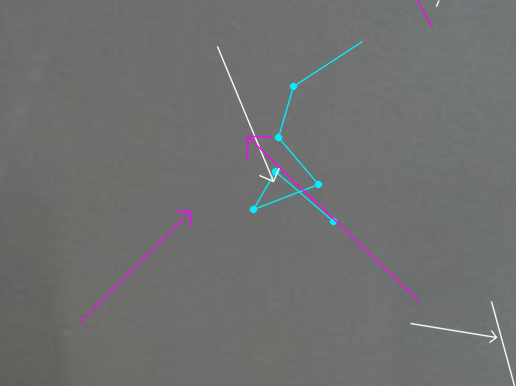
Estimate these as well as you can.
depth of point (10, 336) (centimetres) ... 26.5
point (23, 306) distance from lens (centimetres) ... 26.7
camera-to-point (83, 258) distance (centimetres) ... 27.3
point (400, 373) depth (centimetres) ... 28.5
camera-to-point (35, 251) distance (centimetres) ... 27.1
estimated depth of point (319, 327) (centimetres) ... 28.3
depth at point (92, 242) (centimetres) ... 27.5
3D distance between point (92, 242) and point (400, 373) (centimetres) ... 10.7
